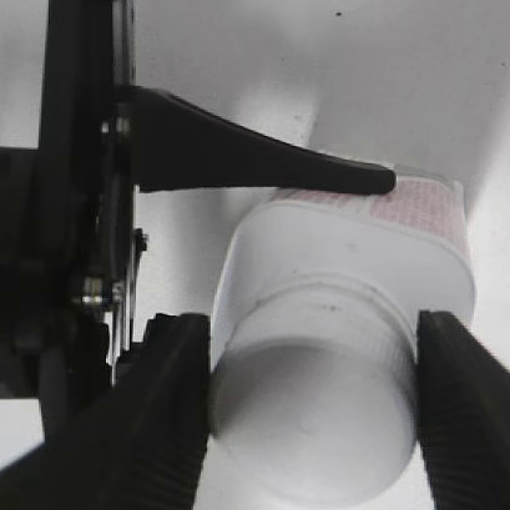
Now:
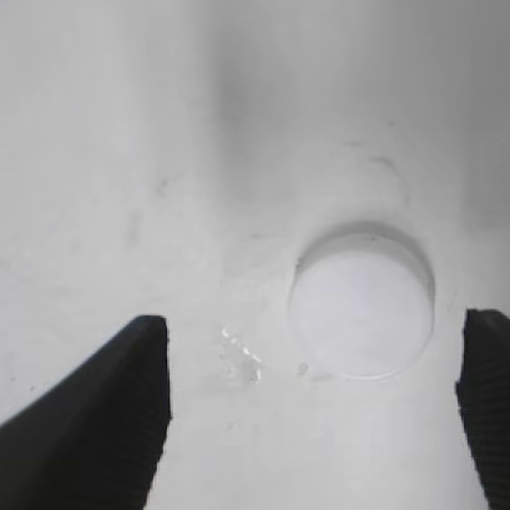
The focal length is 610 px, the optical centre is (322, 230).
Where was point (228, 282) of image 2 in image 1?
out of view
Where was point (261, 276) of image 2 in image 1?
out of view
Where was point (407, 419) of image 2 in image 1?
out of view
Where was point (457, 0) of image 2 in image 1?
out of view
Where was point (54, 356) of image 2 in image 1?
out of view
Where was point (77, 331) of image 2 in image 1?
out of view
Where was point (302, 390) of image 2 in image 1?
out of view
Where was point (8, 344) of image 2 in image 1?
out of view
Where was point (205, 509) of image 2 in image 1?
out of view
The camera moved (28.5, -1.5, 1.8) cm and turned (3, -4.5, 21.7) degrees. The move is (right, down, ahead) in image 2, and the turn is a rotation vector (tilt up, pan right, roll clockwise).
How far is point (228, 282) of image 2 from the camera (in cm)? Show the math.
In image 1: out of view, so can't triangulate
Depth ~ 16.2 cm
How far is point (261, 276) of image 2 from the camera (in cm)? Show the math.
In image 1: out of view, so can't triangulate
Depth ~ 16.0 cm
